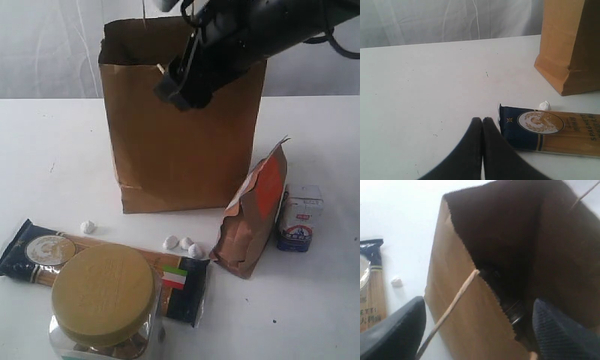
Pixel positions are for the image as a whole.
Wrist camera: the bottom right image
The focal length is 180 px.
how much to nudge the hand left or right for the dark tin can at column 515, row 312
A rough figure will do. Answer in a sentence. To be in line with the dark tin can at column 515, row 312, the fingertips should slide 2 cm to the right.
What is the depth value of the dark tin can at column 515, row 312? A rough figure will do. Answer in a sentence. The camera sees the dark tin can at column 515, row 312 at a depth of 10 cm.
